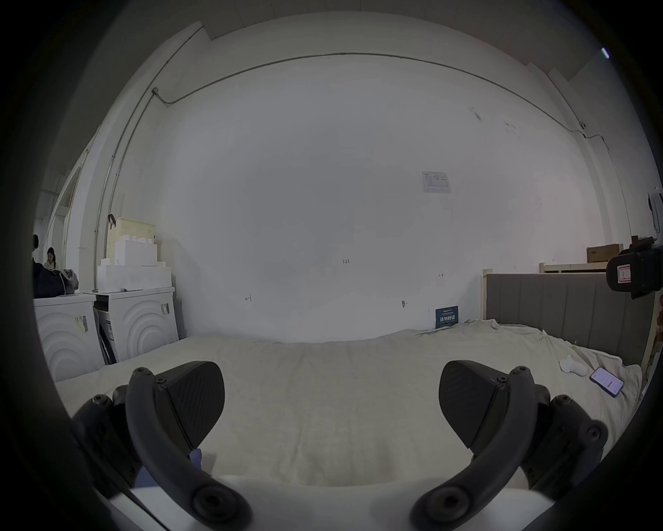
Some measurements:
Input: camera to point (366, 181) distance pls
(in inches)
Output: 46.3
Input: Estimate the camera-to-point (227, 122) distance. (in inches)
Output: 49.4
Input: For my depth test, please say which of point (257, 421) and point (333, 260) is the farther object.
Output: point (333, 260)
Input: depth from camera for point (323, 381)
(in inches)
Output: 24.4
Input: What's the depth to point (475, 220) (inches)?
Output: 44.3
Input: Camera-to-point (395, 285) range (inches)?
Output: 45.0
